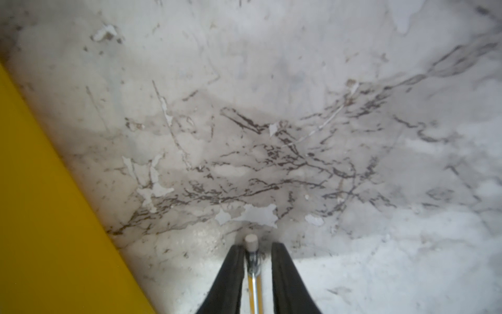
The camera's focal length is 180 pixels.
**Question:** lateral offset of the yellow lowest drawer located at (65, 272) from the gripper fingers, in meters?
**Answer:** 0.074 m to the left

